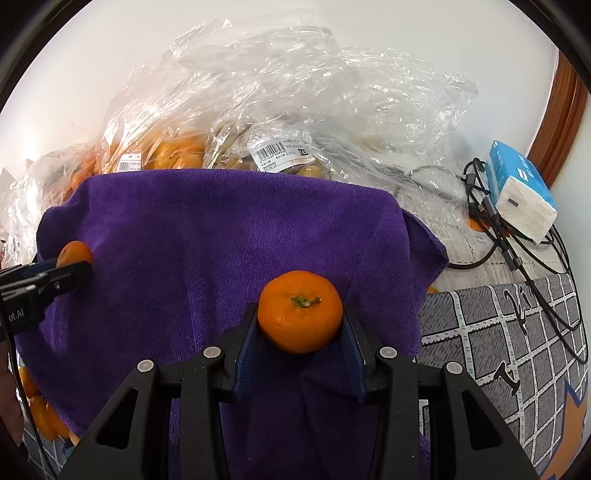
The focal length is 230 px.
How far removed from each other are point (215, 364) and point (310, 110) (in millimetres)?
211

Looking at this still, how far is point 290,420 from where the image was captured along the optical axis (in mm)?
88

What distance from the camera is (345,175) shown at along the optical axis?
0.566 feet

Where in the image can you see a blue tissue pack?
[521, 192]

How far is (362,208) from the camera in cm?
14.3

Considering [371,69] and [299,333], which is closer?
[299,333]

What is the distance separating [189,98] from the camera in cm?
19.3

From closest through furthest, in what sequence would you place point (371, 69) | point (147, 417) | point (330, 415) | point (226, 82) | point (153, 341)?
point (147, 417), point (330, 415), point (153, 341), point (371, 69), point (226, 82)

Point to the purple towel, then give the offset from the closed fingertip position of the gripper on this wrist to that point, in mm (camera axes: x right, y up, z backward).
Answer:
(222, 240), offset (-57, 44, -28)

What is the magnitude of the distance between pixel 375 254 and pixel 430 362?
0.08m

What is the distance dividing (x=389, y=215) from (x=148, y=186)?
0.20m

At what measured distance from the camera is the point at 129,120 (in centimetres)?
18.9

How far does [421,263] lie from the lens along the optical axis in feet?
0.47

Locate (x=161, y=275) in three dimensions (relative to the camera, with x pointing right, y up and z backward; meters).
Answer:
(-0.099, -0.017, -0.140)

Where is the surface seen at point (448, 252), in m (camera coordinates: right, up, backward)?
(0.123, -0.001, -0.159)

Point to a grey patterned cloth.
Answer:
(499, 332)

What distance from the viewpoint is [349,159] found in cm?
18.1

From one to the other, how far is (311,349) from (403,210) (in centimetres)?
11.8

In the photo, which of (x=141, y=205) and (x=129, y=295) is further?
(x=141, y=205)

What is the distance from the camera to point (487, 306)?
0.12 metres
